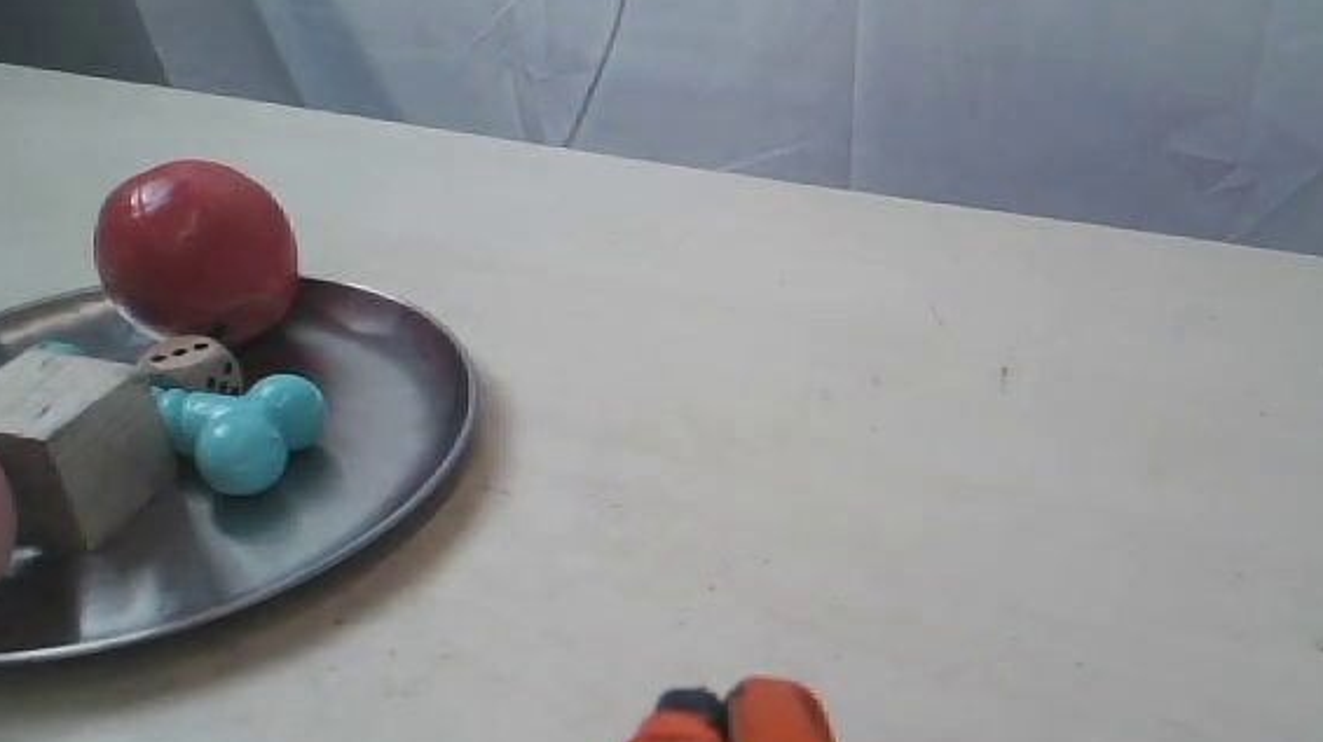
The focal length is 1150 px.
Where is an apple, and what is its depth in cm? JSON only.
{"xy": [197, 249], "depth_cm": 48.4}
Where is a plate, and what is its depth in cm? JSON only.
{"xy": [197, 558], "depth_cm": 41.0}
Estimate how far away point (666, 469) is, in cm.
45.8
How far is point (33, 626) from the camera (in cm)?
38.4
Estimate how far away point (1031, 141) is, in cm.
75.8
